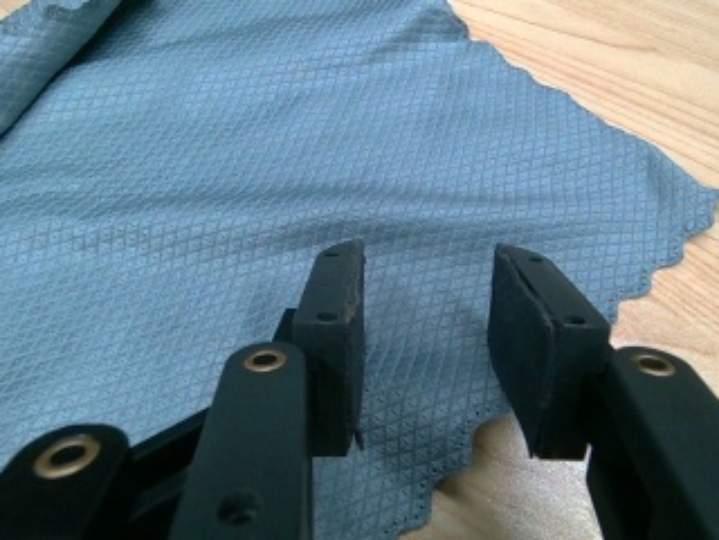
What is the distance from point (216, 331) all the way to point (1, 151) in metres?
0.10

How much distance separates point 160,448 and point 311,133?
4.03 inches

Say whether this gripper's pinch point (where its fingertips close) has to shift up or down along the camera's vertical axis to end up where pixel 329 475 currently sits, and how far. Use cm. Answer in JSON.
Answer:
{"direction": "down", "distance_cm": 2.9}

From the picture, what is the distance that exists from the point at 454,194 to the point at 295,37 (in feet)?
0.28

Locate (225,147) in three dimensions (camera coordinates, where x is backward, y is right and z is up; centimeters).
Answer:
(-14.1, -3.8, 3.5)

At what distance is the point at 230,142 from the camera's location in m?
0.14

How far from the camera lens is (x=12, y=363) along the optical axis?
95 mm

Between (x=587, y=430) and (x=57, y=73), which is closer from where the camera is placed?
(x=587, y=430)

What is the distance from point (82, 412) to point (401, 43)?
0.467 ft

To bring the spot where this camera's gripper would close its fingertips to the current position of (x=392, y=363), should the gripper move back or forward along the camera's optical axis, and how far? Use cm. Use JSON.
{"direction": "back", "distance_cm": 1.8}

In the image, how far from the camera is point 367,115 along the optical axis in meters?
0.15

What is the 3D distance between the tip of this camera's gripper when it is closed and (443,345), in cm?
1.9

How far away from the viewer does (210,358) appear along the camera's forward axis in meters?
0.10

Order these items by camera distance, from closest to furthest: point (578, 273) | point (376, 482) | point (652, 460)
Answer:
1. point (652, 460)
2. point (376, 482)
3. point (578, 273)

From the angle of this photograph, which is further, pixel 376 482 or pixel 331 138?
pixel 331 138

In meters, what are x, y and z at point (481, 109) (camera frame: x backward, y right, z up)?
(-0.147, 0.038, 0.049)

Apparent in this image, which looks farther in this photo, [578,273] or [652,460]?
[578,273]

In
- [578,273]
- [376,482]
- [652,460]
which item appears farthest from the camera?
[578,273]

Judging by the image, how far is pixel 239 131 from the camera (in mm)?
145

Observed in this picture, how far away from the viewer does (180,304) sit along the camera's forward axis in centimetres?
10.2

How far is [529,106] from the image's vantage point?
14.8 cm

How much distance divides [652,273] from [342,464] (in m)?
0.09

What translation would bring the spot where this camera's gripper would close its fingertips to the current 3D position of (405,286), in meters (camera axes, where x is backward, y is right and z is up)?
(0.010, -0.006, 0.003)

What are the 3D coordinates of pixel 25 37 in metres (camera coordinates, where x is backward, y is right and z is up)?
(-0.148, -0.097, 0.068)

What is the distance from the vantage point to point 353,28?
170 mm

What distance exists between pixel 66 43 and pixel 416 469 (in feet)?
0.52

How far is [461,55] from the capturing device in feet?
0.53
